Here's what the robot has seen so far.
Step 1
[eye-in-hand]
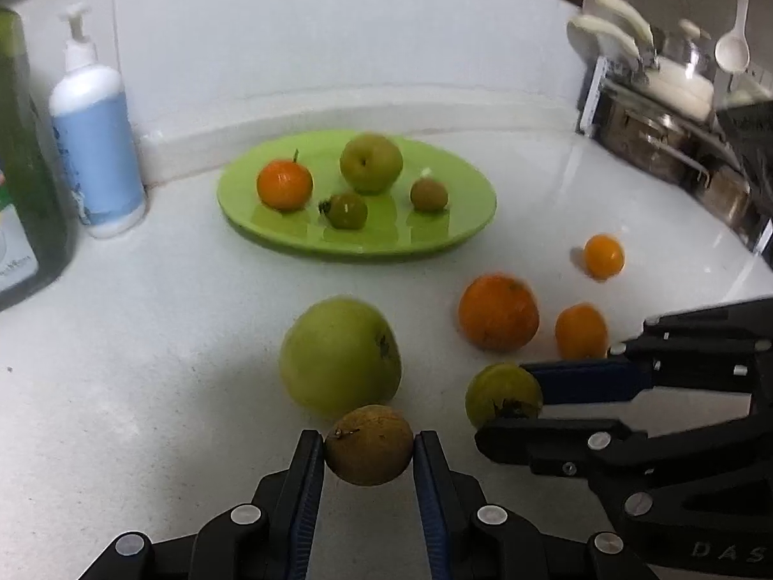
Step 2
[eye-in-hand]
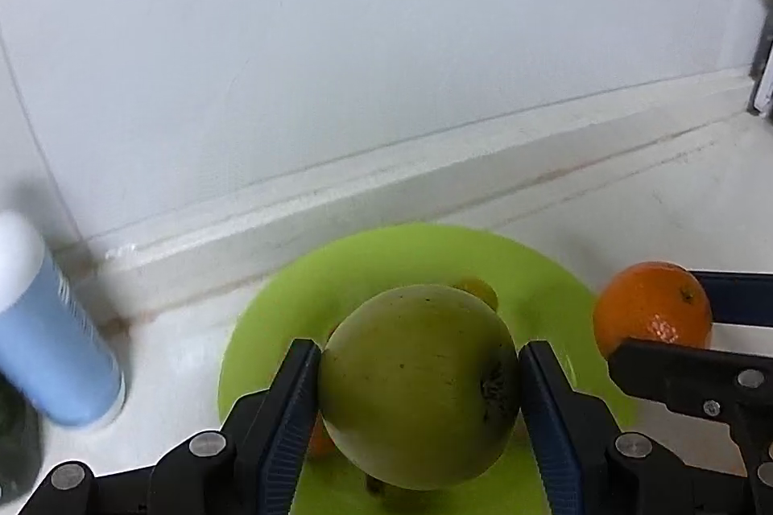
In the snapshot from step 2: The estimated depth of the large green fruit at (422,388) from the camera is 9.3 centimeters.
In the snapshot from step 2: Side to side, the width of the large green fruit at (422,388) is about 4.5 centimeters.
